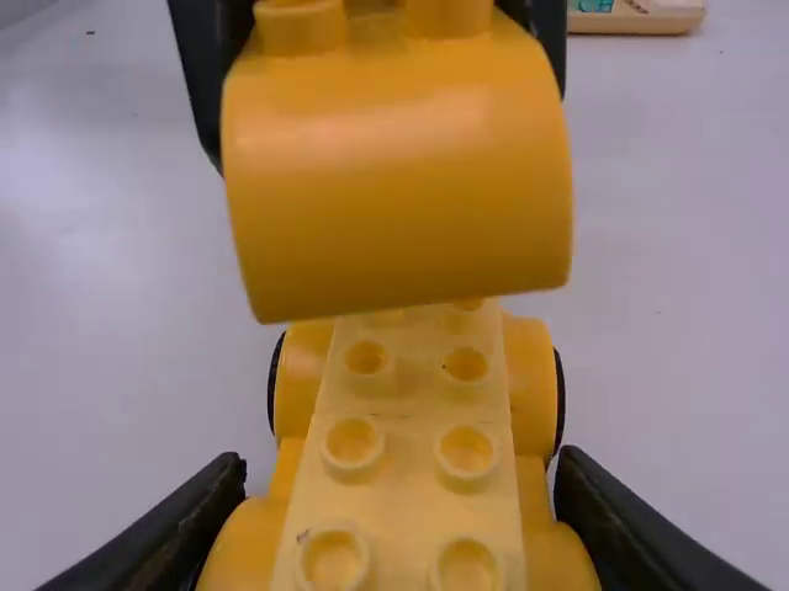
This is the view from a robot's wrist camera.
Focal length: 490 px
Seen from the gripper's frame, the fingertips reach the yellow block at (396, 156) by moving zero centimetres to the left, seven centimetres up and two centimetres back.
